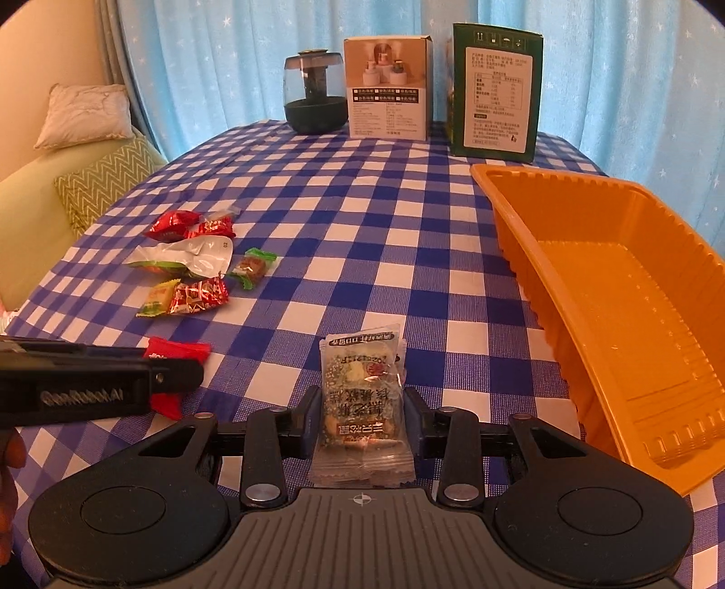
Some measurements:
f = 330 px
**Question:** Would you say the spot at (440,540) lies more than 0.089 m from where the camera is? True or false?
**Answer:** False

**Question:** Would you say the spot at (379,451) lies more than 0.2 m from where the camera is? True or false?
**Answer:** False

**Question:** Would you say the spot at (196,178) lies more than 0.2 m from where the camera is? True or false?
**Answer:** True

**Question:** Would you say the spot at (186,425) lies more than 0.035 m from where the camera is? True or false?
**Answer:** True

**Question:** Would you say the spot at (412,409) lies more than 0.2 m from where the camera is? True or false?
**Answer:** False

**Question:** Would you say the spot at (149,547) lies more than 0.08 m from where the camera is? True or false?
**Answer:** False

